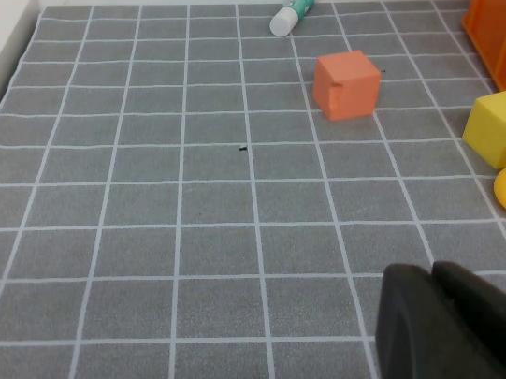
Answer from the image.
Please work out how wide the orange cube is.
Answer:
My estimate is 50 mm.
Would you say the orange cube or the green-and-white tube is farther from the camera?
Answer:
Farther: the green-and-white tube
